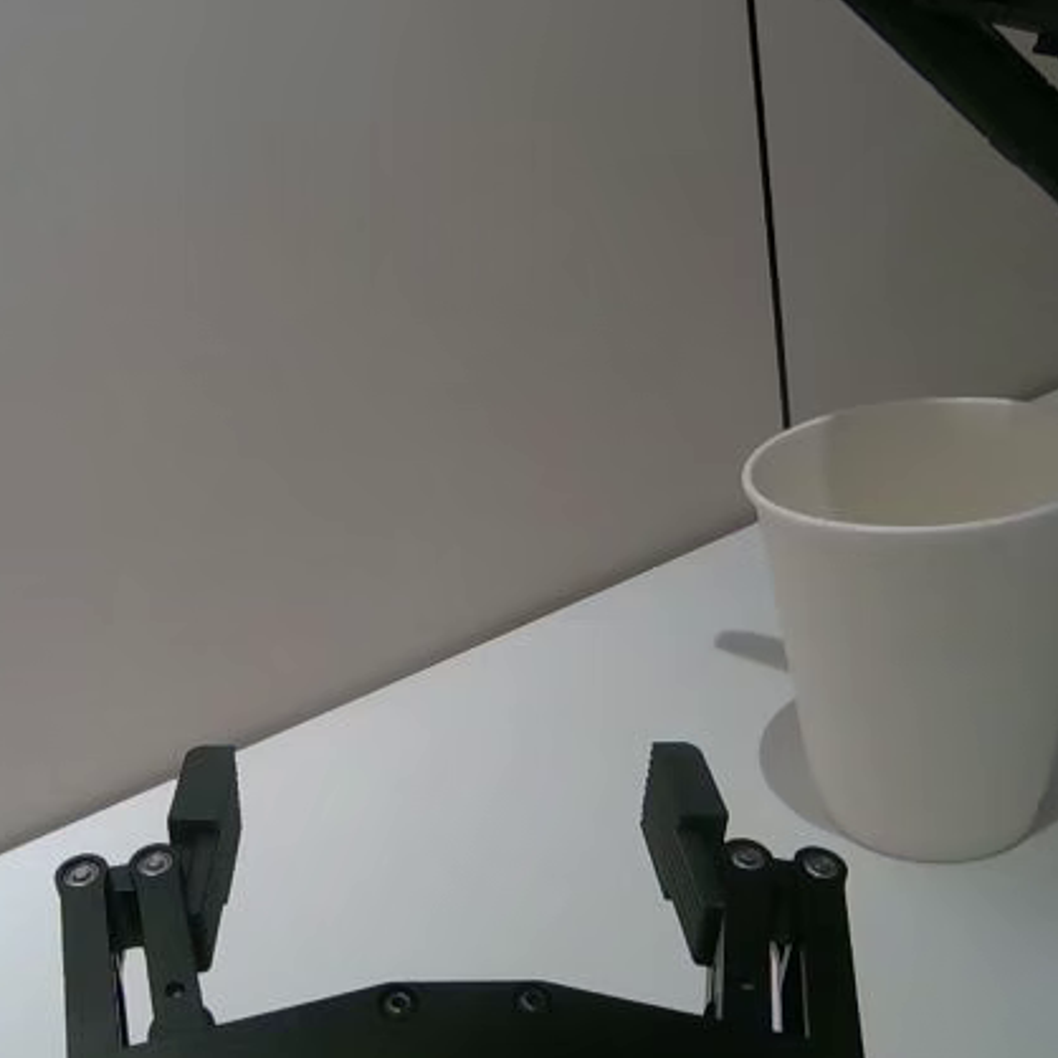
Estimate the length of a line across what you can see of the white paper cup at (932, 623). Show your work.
Real size ≈ 13.2 cm
Endpoints: (932, 401), (932, 859)
Apparent size = 859 - 401 = 458 px
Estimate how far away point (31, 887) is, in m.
0.371
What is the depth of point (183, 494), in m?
0.380
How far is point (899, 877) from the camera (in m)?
0.283
